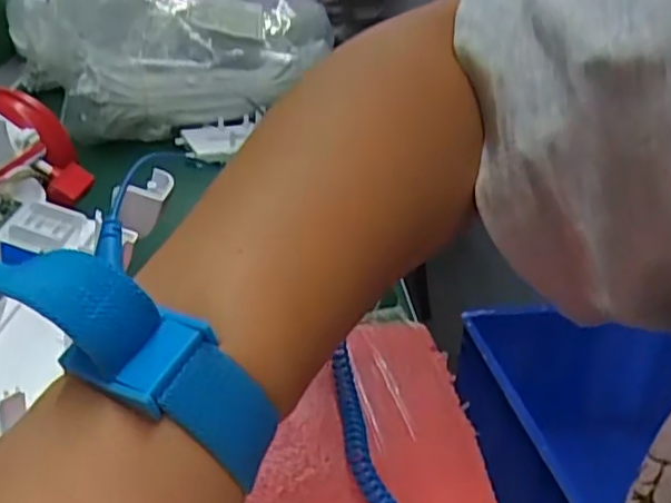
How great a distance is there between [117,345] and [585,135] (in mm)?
153

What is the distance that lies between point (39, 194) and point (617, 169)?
0.326 m

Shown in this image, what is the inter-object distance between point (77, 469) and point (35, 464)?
1.1 cm

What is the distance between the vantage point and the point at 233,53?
0.671 metres

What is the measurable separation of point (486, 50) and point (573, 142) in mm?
44

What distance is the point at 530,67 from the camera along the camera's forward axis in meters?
0.233

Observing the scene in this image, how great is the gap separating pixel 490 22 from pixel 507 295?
959 millimetres

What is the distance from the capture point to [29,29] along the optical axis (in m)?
0.702

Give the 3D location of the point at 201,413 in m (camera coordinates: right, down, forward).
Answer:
(-0.029, 0.036, 0.155)

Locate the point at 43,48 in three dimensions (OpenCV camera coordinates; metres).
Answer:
(-0.298, -0.208, 0.712)

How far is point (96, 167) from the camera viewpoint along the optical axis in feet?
2.024

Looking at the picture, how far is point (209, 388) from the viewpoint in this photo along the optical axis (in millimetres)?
157

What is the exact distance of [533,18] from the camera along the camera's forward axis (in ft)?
0.772

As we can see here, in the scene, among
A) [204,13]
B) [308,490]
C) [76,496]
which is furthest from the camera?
[204,13]

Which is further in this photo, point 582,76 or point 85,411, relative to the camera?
point 582,76

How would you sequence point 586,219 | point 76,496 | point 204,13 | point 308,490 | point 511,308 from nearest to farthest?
point 76,496, point 586,219, point 308,490, point 204,13, point 511,308

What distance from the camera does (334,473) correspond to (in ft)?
0.962

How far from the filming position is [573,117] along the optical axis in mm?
221

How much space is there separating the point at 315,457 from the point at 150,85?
43.3cm

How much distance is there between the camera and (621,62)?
0.211 m

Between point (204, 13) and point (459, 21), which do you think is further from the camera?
point (204, 13)

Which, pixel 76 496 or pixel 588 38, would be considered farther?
pixel 588 38

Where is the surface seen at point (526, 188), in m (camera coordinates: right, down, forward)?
(0.062, -0.020, 0.234)
